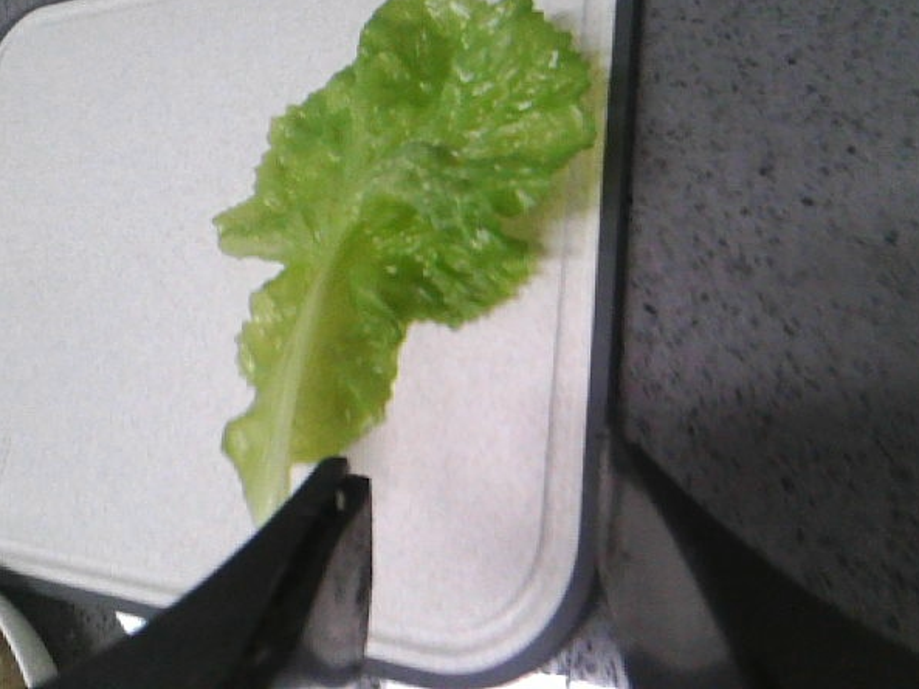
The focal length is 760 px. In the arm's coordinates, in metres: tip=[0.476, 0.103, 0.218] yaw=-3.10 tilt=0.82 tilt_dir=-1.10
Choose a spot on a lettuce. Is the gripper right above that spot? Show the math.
Lettuce: pixel (399, 177)
Spot straight below the gripper: (633, 542)
Gap right in the image ≈ -0.050 m
Gap up in the image ≈ 0.100 m
Image right, in the arm's axes = (cos(yaw), sin(yaw)) = (cos(-3.10), sin(-3.10)) = (-0.999, -0.042)
Image up, in the arm's axes = (-sin(yaw), cos(yaw)) = (0.042, -0.999)
Move = gap right · image right + gap up · image up = -0.050 · (-0.999, -0.042) + 0.100 · (0.042, -0.999) = (0.054, -0.098) m
Goal = tip + move = (0.476, 0.103) + (0.054, -0.098) = (0.530, 0.005) m
Distance to move = √(0.054² + (-0.098)²) = 0.112 m
Lined up (within 0.02 m)? 0.112 ≥ 0.02, so no
